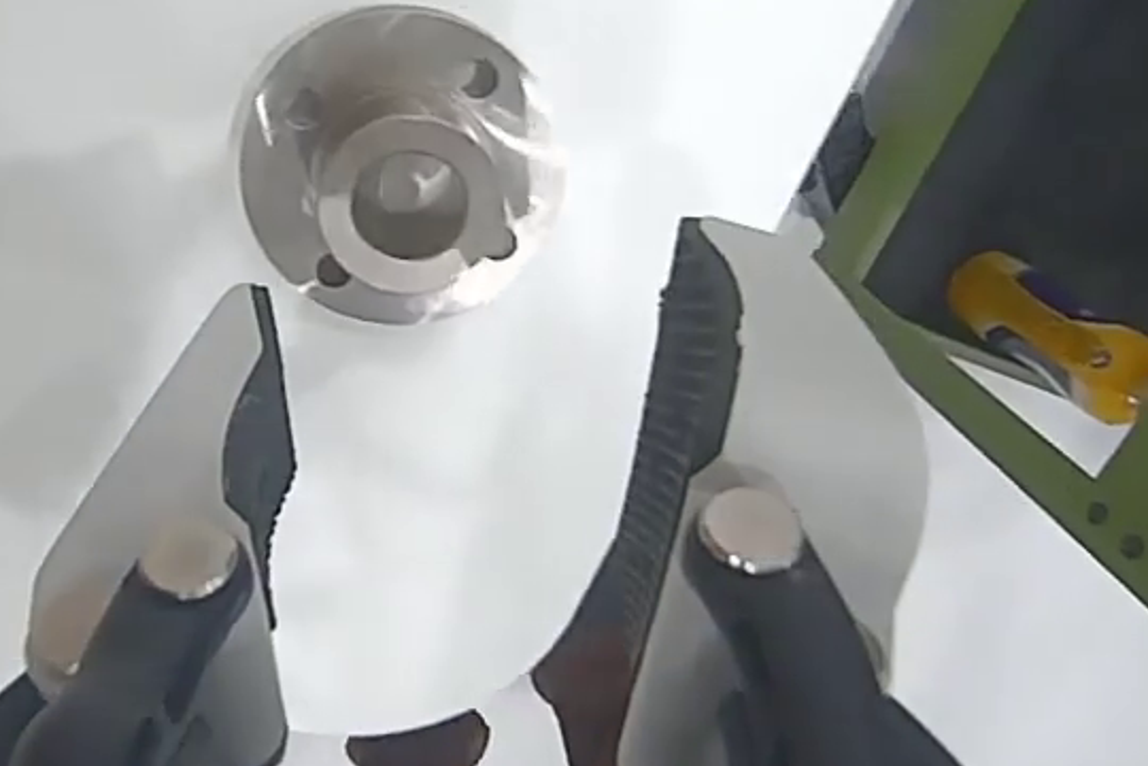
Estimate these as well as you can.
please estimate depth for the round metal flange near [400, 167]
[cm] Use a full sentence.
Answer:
The round metal flange near [400, 167] lies at roughly 17.5 cm from the camera.
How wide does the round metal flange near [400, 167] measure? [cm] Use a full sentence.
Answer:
To fit around the round metal flange near [400, 167], the fingers should spread 5.4 cm.
